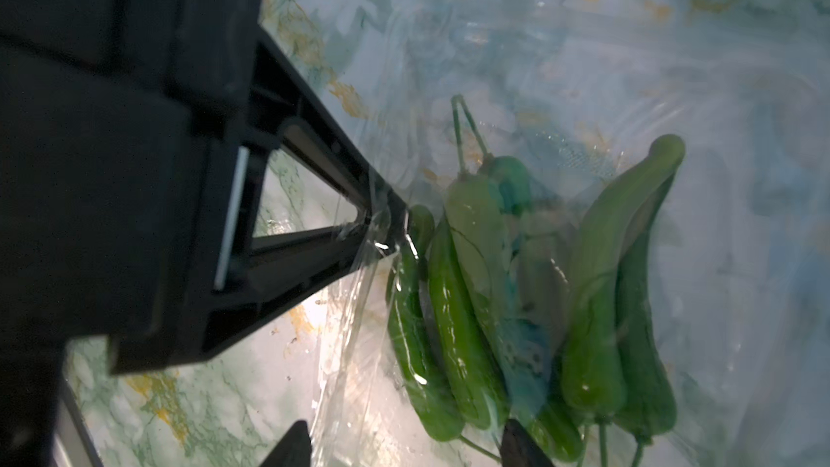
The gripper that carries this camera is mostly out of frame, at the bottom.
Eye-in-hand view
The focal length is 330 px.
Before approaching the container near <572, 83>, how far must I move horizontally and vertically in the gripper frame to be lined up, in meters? 0.081 m right; 0.085 m up
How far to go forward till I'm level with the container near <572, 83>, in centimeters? 10.7 cm
